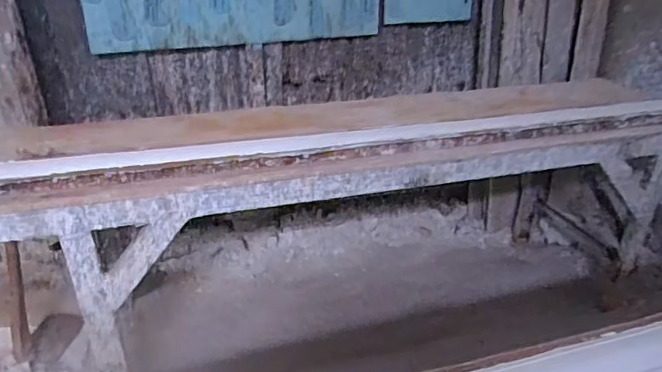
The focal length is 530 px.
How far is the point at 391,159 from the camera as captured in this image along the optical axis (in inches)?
61.55

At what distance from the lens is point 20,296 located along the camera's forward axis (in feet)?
5.65

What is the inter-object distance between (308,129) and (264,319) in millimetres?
785

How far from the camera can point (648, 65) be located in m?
2.38

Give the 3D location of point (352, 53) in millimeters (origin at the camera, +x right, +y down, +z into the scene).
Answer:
(97, -600, 2432)

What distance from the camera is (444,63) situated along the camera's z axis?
2666 mm

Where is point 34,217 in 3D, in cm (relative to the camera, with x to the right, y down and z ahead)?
(-71.7, 7.7, 126.6)

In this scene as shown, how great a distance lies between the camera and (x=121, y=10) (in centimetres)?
202.1

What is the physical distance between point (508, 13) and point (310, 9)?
34.53 inches

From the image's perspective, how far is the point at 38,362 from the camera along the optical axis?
184.6cm

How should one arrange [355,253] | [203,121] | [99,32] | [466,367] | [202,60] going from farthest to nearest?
1. [355,253]
2. [202,60]
3. [99,32]
4. [203,121]
5. [466,367]

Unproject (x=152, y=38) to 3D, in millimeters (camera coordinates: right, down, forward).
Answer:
(-715, -591, 2118)

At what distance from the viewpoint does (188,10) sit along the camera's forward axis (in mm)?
2111

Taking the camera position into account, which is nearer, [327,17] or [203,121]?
[203,121]

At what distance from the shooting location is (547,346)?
0.84 meters

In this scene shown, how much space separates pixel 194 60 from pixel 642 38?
197.0 centimetres

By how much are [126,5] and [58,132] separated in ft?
2.09

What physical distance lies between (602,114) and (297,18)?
1226 millimetres

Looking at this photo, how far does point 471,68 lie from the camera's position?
8.817 ft

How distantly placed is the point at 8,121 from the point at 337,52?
53.14 inches

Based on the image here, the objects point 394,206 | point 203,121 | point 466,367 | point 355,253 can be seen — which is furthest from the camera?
point 394,206

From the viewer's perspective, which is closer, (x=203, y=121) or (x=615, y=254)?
(x=203, y=121)
